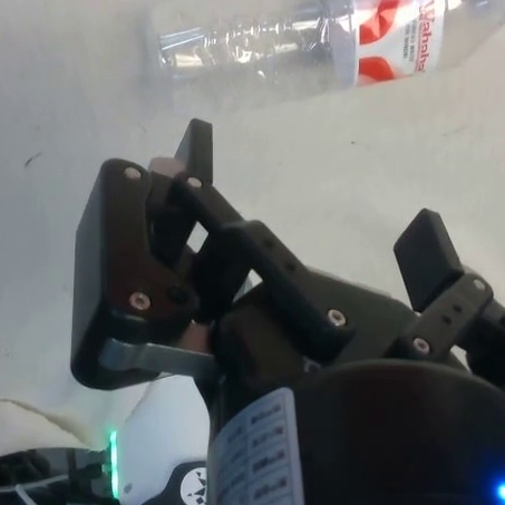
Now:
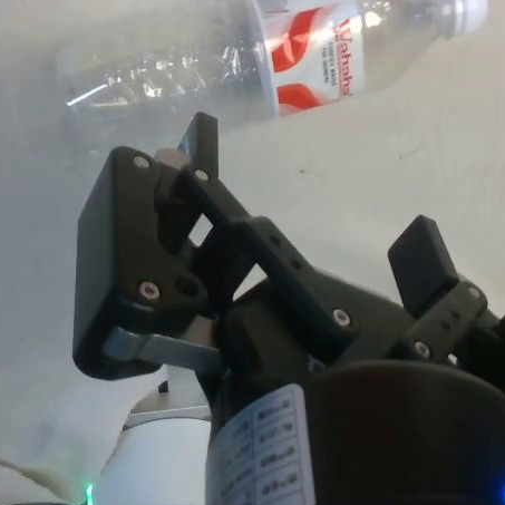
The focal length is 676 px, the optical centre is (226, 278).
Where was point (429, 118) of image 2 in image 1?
[477, 100]
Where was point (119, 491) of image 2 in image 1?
[145, 438]
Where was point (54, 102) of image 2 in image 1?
[133, 58]
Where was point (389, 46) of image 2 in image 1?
[464, 28]
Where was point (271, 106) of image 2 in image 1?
[349, 76]
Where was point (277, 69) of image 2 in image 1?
[362, 42]
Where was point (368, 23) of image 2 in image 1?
[450, 6]
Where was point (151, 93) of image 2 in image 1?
[243, 55]
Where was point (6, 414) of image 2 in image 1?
[37, 360]
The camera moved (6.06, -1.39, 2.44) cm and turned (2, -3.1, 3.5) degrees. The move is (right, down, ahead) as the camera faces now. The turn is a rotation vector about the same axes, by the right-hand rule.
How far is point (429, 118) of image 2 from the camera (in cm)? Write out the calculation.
In image 1: (477, 100)
Lens distortion: small
With the camera's turn undone = (477, 100) rotated by (-2, 3.1, -3.5) degrees = (506, 105)
Disparity in x = 506 − 429 = 77 px
Pixels from centre = 506 − 226 = 280 px
Depth = (focal length × move right − pixels from centre × move ahead) ÷ disparity = (676 × 6.06 − 280 × 2.44) ÷ 77 = (4096.56 − 683.2) ÷ 77 = 3413.36 ÷ 77 = 44.3 cm
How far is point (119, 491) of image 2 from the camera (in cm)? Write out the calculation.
In image 1: (145, 438)
Lens distortion: small
With the camera's turn undone = (145, 438) rotated by (-2, 3.1, -3.5) degrees = (192, 466)
Disparity in x = 192 − 119 = 73 px
Pixels from centre = 192 − 226 = -34 px
Depth = (focal length × move right − pixels from centre × move ahead) ÷ disparity = (676 × 6.06 − (-34) × 2.44) ÷ 73 = (4096.56 − (-82.96)) ÷ 73 = 4179.52 ÷ 73 = 57.3 cm
